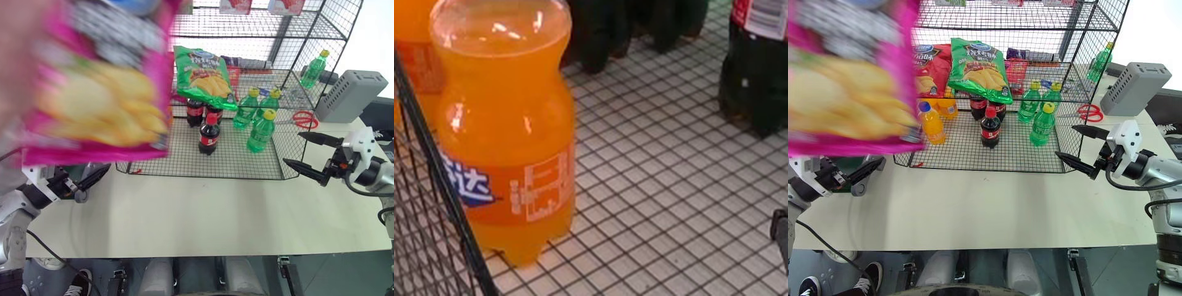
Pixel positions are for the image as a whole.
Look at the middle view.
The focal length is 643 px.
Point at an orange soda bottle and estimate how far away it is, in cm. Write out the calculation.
Pixel: (500, 92)
Edge pixels: (443, 87), (566, 87)
Apparent span = 566 - 443 = 123 px
Actual span ≈ 5.0 cm
Depth = focal length · actual span / apparent span = 643 · 5.0 / 123 = 26.1 cm
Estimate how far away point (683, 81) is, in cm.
42.8
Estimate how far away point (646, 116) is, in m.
0.40
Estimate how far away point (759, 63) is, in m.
0.34
